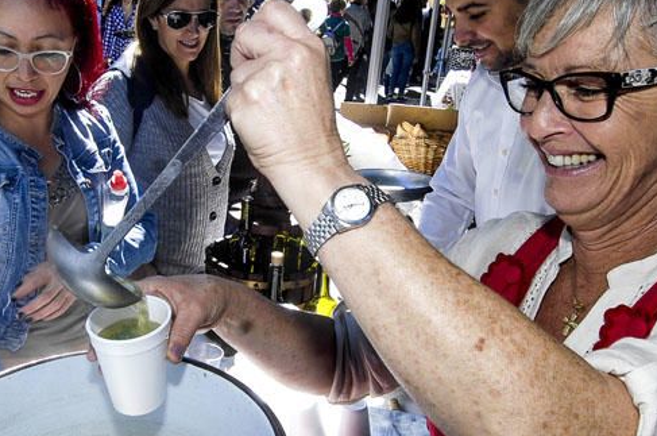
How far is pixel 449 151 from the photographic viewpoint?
300 centimetres

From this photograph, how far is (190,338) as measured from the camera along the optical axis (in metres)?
1.23

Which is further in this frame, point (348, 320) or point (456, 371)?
point (348, 320)

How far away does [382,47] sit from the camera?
6064 mm

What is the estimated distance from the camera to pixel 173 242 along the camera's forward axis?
2853 millimetres

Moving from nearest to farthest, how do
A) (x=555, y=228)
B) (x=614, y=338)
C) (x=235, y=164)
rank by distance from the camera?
(x=614, y=338) → (x=555, y=228) → (x=235, y=164)

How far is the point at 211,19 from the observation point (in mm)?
3008

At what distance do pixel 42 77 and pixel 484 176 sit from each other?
1.65 meters

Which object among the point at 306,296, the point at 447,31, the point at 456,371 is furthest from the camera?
the point at 447,31

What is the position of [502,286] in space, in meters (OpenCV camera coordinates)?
(0.34, 0.14, 1.38)

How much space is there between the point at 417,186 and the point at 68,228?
5.08ft

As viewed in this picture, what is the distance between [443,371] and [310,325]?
2.67 feet

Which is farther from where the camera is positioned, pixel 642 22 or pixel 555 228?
pixel 555 228

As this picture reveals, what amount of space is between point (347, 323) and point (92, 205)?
38.1 inches

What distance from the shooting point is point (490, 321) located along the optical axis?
0.75 m

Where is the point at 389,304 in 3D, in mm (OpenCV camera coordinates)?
(67, 97, 771)

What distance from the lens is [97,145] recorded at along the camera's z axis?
88.0 inches

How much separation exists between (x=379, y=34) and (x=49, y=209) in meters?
4.51

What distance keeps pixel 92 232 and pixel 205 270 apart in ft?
3.29

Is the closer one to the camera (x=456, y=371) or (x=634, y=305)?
(x=456, y=371)

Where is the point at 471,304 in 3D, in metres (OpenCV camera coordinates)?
(0.16, 0.09, 0.76)

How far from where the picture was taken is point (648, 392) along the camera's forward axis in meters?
0.76

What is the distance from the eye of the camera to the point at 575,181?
120 centimetres
